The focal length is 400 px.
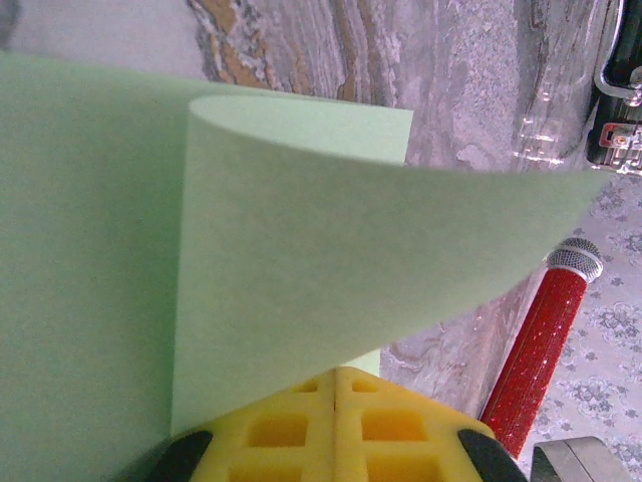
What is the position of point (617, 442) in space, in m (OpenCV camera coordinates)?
(0.411, 0.283, 0.550)

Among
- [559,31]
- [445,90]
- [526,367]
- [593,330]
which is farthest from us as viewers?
[593,330]

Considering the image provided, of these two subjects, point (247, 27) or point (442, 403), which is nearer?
point (247, 27)

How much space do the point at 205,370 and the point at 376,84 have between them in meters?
0.06

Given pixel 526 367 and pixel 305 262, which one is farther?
pixel 526 367

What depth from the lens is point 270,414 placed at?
0.07 meters

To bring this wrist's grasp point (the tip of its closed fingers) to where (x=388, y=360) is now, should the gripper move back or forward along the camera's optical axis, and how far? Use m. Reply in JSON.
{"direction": "forward", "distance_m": 0.039}

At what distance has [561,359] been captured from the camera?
59.3 centimetres

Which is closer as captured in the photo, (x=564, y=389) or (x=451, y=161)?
(x=451, y=161)

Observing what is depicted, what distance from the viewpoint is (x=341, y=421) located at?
0.215 feet

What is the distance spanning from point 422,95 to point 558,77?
0.18m

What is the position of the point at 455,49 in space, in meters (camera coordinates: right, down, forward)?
(0.036, -0.053, 0.108)

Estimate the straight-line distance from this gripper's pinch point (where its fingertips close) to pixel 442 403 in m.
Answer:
0.15

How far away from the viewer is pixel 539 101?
206 mm

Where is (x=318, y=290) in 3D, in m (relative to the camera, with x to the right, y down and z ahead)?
(-0.001, 0.008, 0.061)

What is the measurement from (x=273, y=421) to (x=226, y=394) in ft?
0.04

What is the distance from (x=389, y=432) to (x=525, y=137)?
0.18 meters

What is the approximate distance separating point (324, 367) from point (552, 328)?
0.37 metres

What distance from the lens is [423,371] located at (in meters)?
0.17

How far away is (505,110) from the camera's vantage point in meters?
0.16

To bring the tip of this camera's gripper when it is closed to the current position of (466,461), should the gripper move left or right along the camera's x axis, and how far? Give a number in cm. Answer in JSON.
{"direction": "right", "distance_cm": 1.9}

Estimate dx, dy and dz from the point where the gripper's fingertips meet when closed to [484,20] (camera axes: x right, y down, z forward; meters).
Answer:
(0.046, -0.102, 0.025)

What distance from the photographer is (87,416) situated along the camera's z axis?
0.05m

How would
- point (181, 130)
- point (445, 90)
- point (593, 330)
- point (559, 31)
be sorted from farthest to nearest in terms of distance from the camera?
1. point (593, 330)
2. point (559, 31)
3. point (445, 90)
4. point (181, 130)

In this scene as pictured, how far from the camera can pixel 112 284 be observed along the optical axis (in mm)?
46

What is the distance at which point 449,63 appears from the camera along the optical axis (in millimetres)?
107

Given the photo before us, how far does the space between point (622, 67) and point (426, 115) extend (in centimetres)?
33.4
